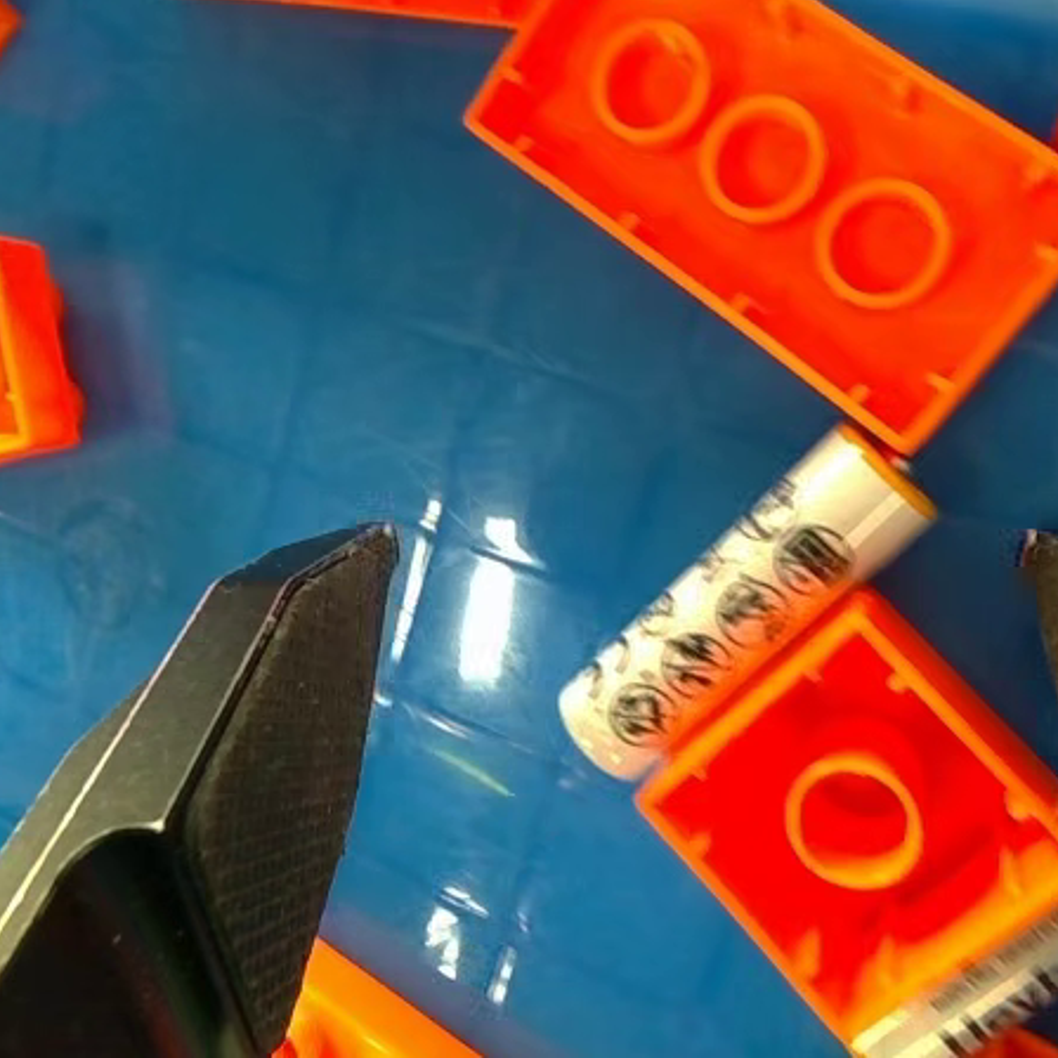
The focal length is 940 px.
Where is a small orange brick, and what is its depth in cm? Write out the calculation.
Location: (863, 813)
Edge pixels: (750, 681), (988, 952)
Size in pixels = √((988 − 750)² + (952 − 681)²) = 361 px
Real size ≈ 3.6 cm
Depth = focal length × real size / size in pixels = 940 × 3.6 / 361 = 9.4 cm
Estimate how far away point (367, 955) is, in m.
0.14
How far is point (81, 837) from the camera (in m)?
0.06
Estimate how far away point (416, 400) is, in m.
0.13
